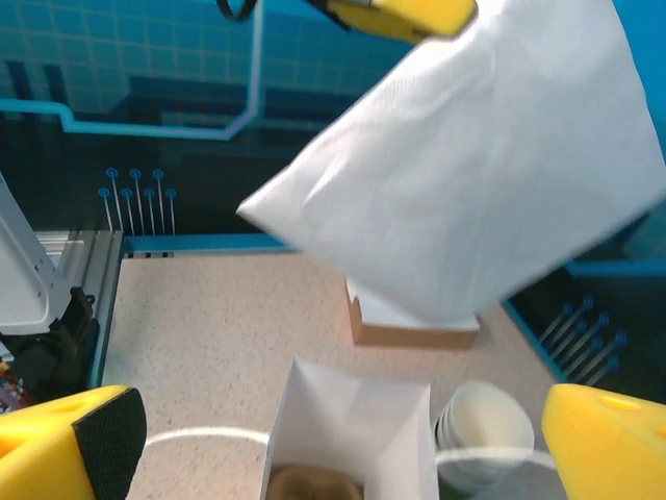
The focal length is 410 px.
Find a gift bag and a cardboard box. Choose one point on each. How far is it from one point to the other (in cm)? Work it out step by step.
Gift bag: at (503, 151), depth ≈ 20.5 cm
Cardboard box: at (378, 323), depth ≈ 63.8 cm
Difference across the image ≈ 16.1 cm
Depth difference = 63.8 - 20.5 = 43.3 cm
Distance = sqrt(difference across the image^2 + depth difference^2) = sqrt(16.1^2 + 43.3^2) = 46.2 cm
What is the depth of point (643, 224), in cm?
59.0
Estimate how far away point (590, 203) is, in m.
0.24
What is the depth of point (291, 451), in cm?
43.6
